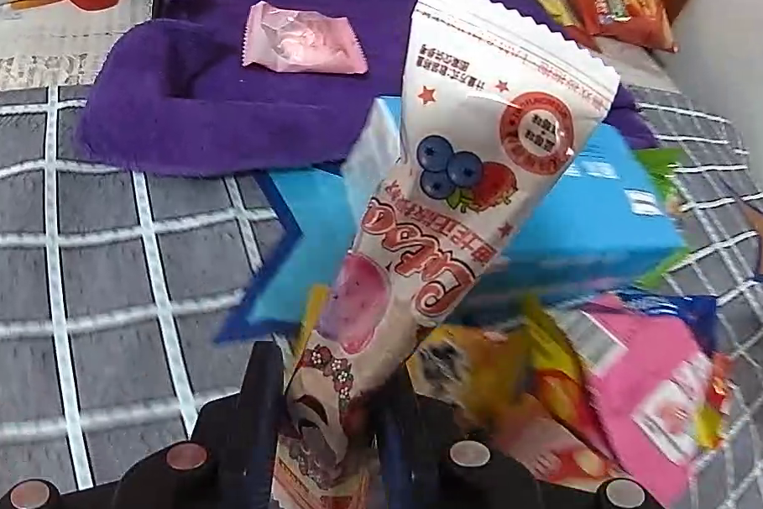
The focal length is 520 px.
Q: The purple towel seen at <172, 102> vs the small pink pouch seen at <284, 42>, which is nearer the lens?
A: the purple towel
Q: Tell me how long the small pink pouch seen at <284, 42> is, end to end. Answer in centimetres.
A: 7.2cm
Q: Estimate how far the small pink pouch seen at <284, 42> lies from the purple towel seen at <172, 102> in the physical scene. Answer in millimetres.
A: 104mm
